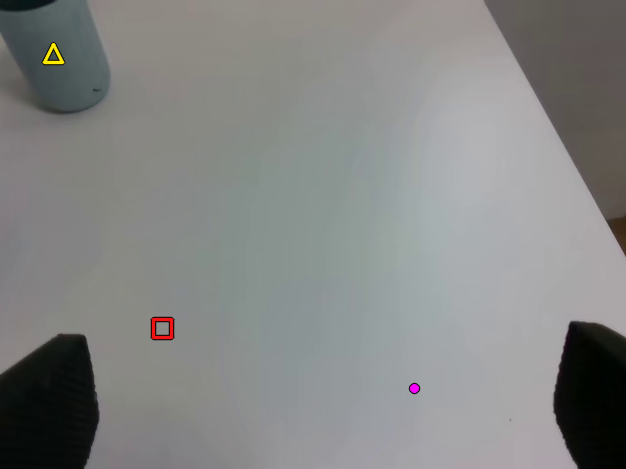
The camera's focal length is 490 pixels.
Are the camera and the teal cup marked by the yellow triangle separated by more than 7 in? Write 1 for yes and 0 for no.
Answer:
1
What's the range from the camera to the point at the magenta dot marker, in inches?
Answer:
9.7 in
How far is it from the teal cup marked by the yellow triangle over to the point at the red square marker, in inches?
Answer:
7.5 in
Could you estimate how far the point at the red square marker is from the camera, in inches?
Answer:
10.3 in
